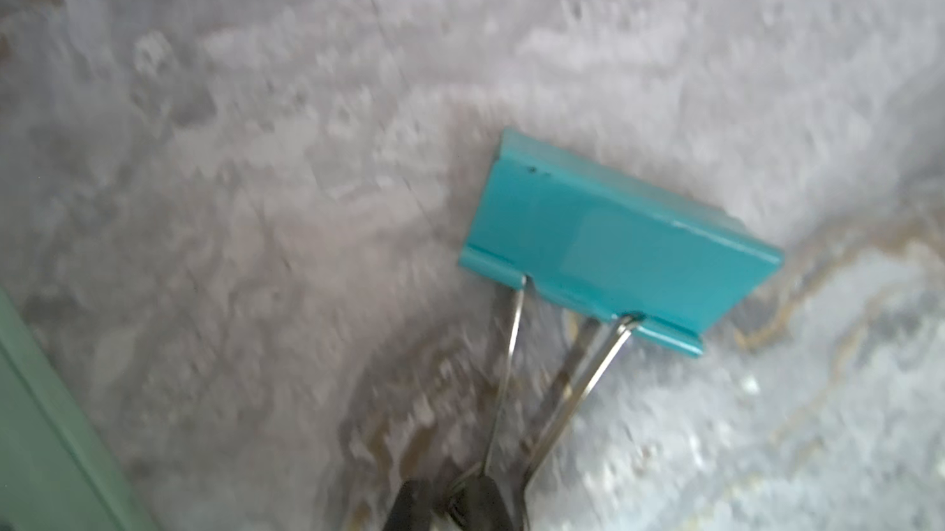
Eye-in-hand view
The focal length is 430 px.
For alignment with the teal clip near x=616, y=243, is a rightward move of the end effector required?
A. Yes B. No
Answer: A.
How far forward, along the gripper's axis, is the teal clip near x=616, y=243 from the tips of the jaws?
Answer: 0.9 cm
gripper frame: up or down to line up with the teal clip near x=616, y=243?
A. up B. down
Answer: A.
